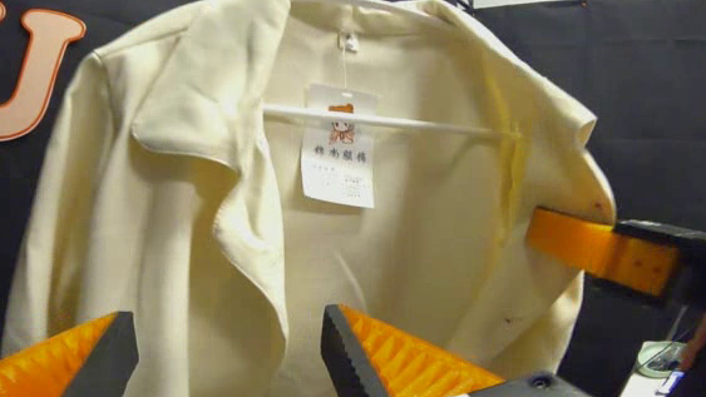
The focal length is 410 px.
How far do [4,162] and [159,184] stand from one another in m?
0.624

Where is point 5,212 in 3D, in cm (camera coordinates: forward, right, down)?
(54.7, -63.5, 6.3)

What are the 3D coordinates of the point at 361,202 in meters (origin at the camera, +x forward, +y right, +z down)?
(0.265, 0.006, 0.003)

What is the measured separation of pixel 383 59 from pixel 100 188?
0.696 ft

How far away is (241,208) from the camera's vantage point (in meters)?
0.209

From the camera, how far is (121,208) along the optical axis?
0.186 meters

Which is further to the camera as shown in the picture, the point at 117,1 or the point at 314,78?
the point at 117,1

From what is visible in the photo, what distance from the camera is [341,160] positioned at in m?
0.259

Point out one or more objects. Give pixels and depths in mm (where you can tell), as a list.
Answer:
- white hanger (381, 119)
- cream jacket (179, 204): 200 mm

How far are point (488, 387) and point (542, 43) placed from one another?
1628mm

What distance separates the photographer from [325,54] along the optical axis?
260 millimetres

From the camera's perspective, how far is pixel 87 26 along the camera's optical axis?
1.886ft

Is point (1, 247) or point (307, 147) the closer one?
point (307, 147)

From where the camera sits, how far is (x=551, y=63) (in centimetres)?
137.5

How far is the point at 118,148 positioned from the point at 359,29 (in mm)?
192

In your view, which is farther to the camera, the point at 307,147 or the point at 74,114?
the point at 307,147

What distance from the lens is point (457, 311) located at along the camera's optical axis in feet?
0.893

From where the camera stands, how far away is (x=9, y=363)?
3.06 inches
